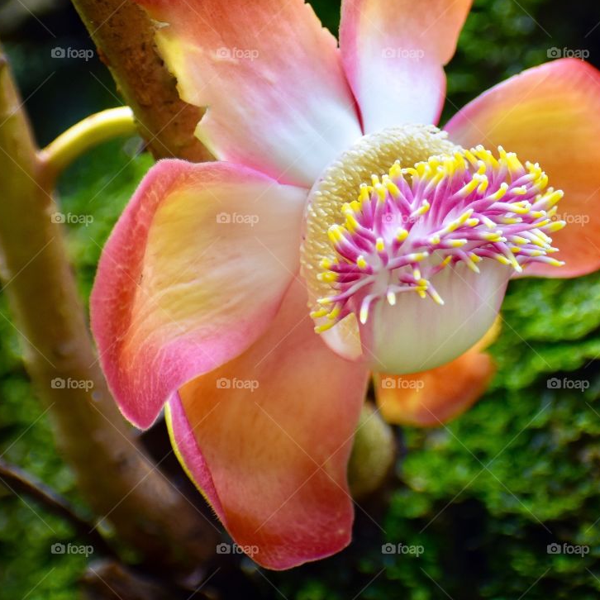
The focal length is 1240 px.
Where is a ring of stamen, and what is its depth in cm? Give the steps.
Location: (433, 227)
Endpoints: (316, 277), (547, 183)
Size in pixels = √((547 - 316)² + (277 - 183)²) = 249 px
Actual size ≈ 3.4 cm
Distance = focal length × actual size / size in pixels = 1240 × 3.4 / 249 = 16.9 cm
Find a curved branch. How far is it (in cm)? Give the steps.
Location: (84, 140)
Endpoints: (42, 167), (131, 110)
Size in pixels = √((131 - 42)² + (167 - 110)²) = 106 px
Actual size ≈ 1.7 cm
Distance = focal length × actual size / size in pixels = 1240 × 1.7 / 106 = 19.9 cm
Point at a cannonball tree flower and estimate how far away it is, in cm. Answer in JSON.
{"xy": [344, 205], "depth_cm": 17.4}
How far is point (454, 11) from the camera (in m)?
0.192
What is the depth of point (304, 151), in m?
0.182
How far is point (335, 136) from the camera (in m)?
0.184
